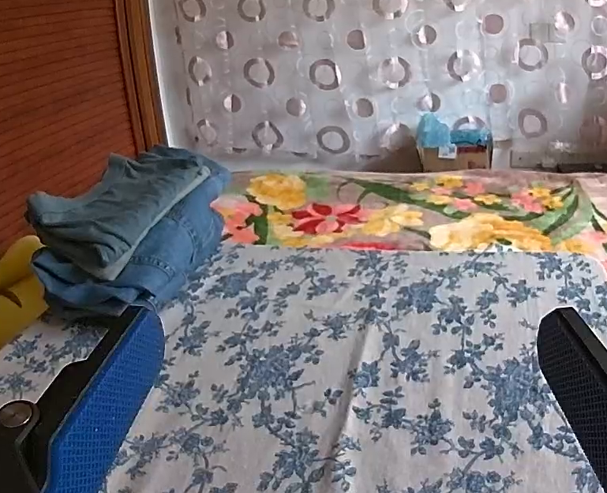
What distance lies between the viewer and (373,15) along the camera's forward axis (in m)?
1.998

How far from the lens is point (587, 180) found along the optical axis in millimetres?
1405

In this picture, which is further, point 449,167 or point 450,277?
point 449,167

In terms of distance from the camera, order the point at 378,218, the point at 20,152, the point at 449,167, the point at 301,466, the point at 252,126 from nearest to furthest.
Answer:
the point at 301,466 < the point at 20,152 < the point at 378,218 < the point at 449,167 < the point at 252,126

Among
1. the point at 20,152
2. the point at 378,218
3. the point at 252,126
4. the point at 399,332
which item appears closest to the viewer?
the point at 399,332

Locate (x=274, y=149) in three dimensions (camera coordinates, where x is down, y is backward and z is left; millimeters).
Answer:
(-477, -2441, 148)

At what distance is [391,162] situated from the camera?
2283mm

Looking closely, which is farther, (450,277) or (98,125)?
(98,125)

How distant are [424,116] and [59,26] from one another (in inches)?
61.89

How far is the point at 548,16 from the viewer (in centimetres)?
174.5

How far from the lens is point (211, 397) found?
48.0cm

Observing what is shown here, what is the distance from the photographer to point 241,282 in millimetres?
673

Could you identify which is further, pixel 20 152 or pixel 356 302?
pixel 20 152

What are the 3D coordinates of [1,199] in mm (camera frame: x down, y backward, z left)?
(-92, -1019, 715)

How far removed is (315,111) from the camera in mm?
2285

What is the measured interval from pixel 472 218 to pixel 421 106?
1.020m

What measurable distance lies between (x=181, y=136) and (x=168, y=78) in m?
0.323

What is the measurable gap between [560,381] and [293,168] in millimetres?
2394

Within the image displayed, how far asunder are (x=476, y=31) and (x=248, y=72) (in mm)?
1088

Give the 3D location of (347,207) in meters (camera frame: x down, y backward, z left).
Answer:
(-0.109, -1.407, -0.125)

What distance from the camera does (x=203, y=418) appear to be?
0.456 metres

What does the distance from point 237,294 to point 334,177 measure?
1.023 metres

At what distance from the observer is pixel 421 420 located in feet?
1.377
